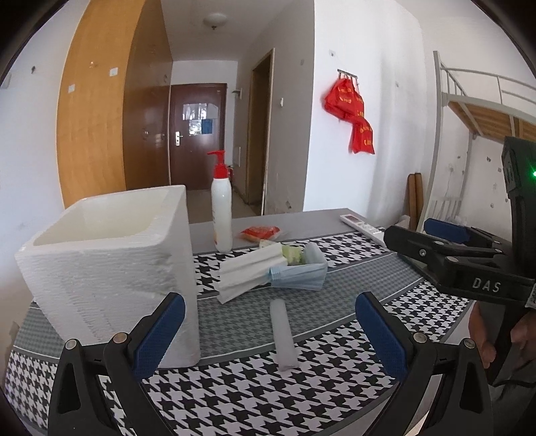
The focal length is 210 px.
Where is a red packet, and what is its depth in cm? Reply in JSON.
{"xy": [260, 232], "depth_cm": 45.4}
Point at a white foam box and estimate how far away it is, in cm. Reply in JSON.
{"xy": [111, 262], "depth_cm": 11.0}
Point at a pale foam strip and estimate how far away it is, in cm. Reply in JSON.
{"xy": [283, 334], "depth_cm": 23.6}
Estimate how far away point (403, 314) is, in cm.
26.3
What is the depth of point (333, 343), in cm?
22.7
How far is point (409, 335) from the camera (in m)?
0.065
